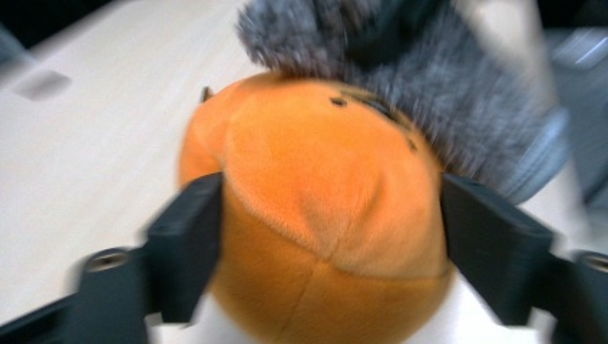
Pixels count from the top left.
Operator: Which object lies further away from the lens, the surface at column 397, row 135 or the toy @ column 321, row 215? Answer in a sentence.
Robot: My answer is the surface at column 397, row 135.
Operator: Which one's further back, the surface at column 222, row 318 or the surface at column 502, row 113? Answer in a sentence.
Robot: The surface at column 222, row 318 is more distant.
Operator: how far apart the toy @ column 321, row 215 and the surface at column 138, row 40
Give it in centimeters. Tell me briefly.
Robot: roughly 44.6 cm
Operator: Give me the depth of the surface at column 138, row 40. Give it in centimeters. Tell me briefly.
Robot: Maybe 41.3 cm.
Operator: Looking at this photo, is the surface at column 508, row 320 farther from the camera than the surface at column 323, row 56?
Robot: no
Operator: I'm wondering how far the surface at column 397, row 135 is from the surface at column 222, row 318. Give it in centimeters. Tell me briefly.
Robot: 13.3 cm or so.
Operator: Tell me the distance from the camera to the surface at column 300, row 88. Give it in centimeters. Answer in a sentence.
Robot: The depth is 10.7 cm.
